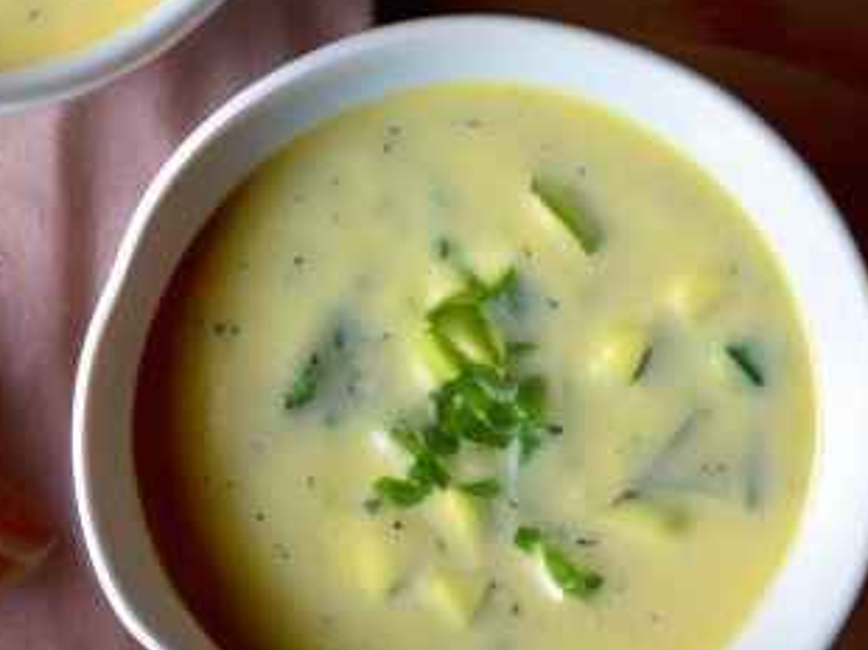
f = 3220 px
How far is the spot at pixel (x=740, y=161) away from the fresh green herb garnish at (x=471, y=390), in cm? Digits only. 6.6
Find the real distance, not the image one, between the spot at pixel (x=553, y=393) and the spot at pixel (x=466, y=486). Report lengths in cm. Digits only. 2.4
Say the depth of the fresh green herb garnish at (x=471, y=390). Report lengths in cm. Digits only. 60.5
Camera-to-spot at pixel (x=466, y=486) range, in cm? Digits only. 61.0
